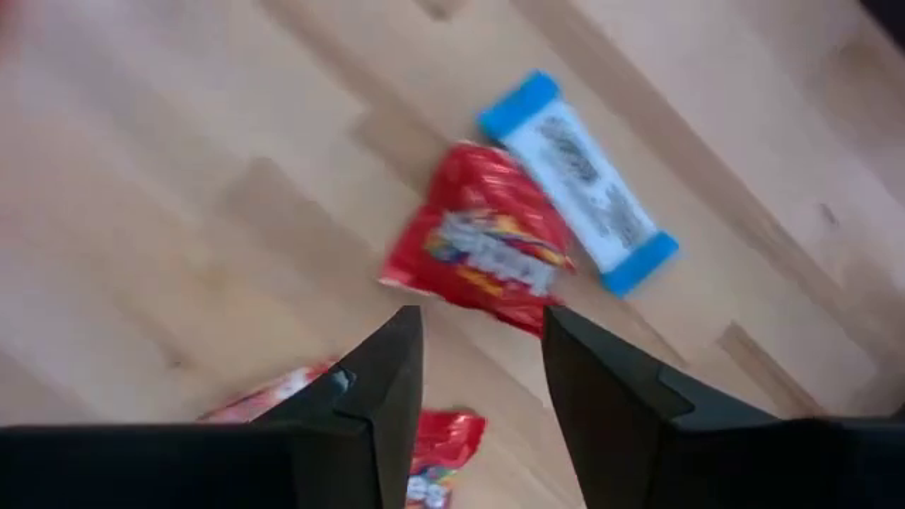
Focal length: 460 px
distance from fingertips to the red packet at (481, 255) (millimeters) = 70
